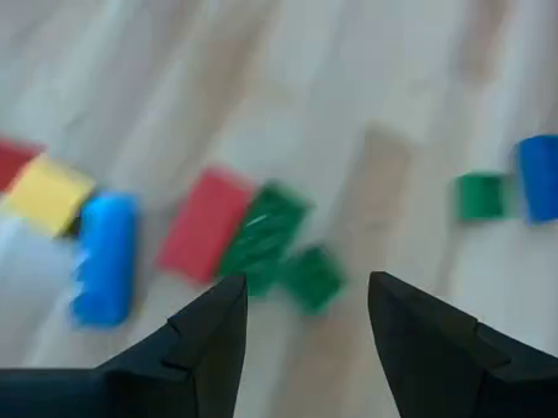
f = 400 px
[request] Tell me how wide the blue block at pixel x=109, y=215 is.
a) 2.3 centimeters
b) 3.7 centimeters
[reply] a
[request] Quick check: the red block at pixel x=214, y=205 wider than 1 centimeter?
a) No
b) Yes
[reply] b
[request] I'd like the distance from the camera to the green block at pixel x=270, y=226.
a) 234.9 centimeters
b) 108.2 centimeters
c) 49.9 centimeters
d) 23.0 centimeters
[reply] d
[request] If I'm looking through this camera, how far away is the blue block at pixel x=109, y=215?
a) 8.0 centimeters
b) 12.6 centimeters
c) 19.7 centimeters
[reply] c
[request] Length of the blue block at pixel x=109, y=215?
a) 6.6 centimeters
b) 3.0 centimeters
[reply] a
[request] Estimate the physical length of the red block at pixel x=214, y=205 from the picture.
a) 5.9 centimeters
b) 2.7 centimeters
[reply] a
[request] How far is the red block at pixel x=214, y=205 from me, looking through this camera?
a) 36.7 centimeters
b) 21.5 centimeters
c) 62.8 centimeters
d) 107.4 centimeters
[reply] b
